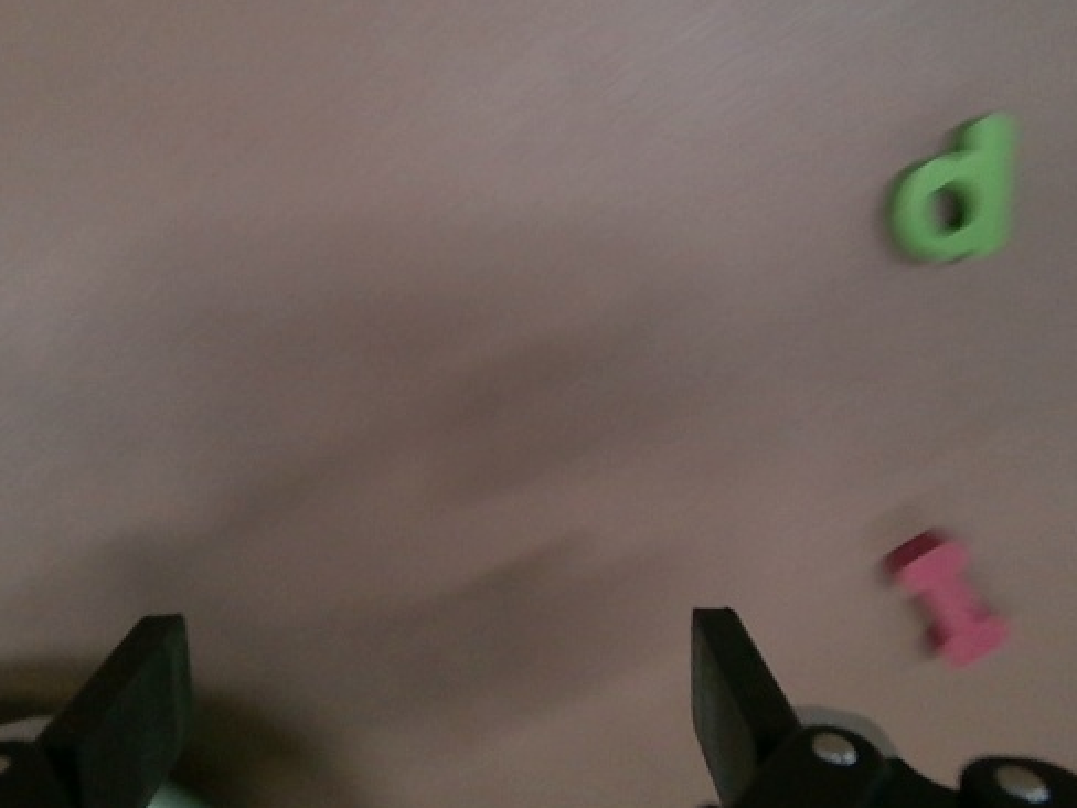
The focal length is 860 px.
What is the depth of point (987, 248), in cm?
20.3
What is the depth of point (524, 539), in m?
0.217
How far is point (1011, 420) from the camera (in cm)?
21.3
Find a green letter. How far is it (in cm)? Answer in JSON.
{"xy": [976, 171], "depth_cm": 19.9}
